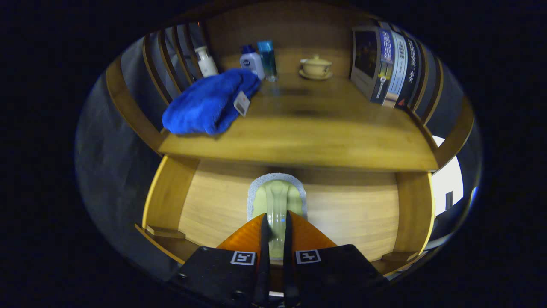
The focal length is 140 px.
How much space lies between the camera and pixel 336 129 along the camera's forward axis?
0.660 feet

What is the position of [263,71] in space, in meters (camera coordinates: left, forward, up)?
(0.037, 0.316, 0.283)

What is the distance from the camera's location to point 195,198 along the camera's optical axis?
0.905 ft

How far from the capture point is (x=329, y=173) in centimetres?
26.7

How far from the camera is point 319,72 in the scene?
0.907 ft

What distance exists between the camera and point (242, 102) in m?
0.24

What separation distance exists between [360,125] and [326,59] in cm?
29.8

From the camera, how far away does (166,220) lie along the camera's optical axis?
20.9cm

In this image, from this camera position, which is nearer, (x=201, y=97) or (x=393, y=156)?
(x=393, y=156)

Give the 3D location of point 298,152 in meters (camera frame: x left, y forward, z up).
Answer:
(-0.030, 0.186, 0.011)

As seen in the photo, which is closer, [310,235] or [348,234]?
[310,235]

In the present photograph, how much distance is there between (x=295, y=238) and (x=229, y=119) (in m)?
0.22

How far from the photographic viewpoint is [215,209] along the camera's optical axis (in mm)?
257

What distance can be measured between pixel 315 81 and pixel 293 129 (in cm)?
23.7

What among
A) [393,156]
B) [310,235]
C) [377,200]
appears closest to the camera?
[310,235]

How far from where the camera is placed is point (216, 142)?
21.8 centimetres

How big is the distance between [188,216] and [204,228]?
5.5 centimetres

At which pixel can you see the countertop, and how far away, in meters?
(307, 132), 0.205 meters

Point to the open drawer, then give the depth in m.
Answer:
(213,209), 0.257 m

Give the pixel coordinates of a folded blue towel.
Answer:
(210, 102)
